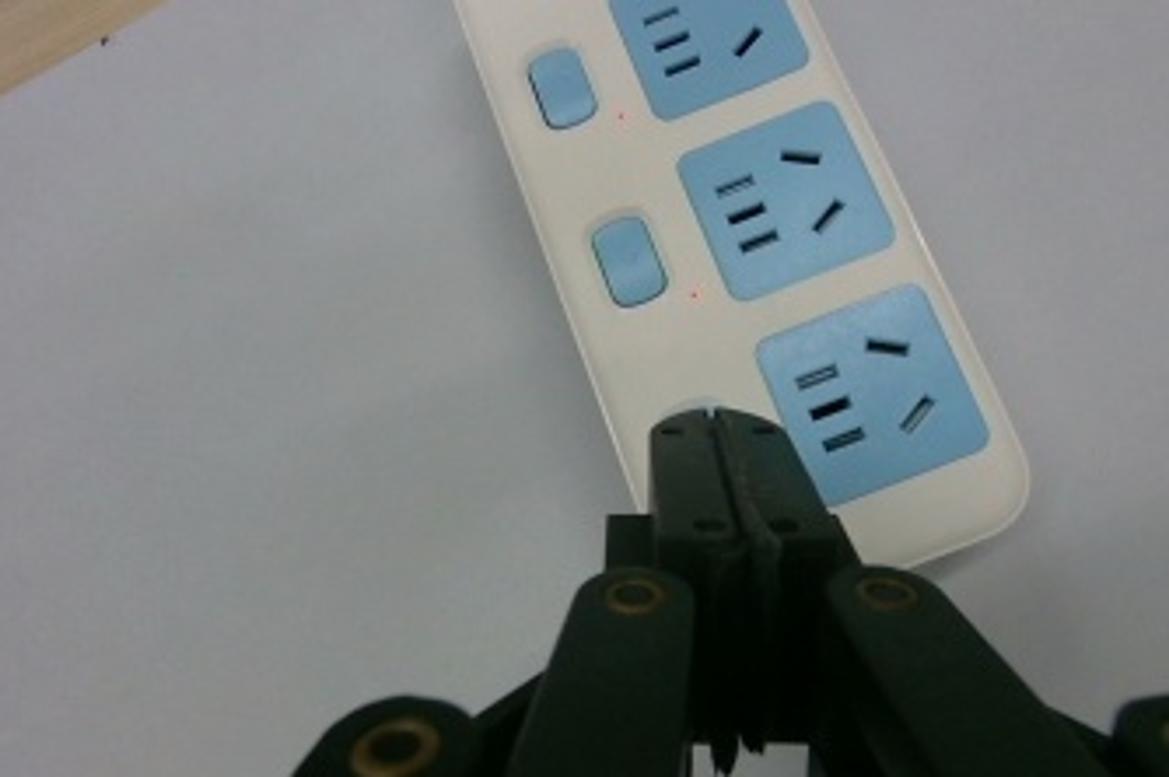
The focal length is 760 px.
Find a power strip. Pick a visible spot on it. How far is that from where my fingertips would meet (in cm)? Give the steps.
Where the fingertips would meet: pixel (715, 470), depth ≈ 11.4 cm
Power strip: pixel (750, 288), depth ≈ 14.8 cm
Ahead = object depth - fingertip depth = 14.8 - 11.4 = 3.4 cm
Right of the fingertips ≈ 1.0 cm
Down from the fingertips ≈ -3.3 cm
Distance = √(ahead² + right² + down²) = √(3.4² + 1.0² + (-3.3)²) = 4.8 cm
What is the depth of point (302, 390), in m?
0.19
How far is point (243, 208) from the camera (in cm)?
19.9
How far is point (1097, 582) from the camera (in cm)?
15.9
